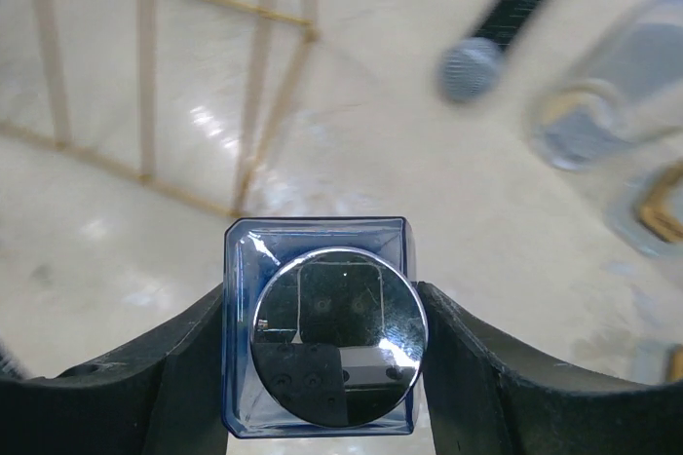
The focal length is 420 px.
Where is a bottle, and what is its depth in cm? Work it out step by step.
Position in the image: (655, 80)
Endpoints: (618, 26), (660, 136)
Size in the image = √((660 − 618)² + (136 − 26)²) = 118 px
Actual size ≈ 8.1 cm
Depth = focal length × actual size ÷ size in the image = 420 × 8.1 ÷ 118 = 28.8 cm
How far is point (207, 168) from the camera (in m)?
0.397
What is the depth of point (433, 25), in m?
0.412
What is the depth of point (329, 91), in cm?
40.5
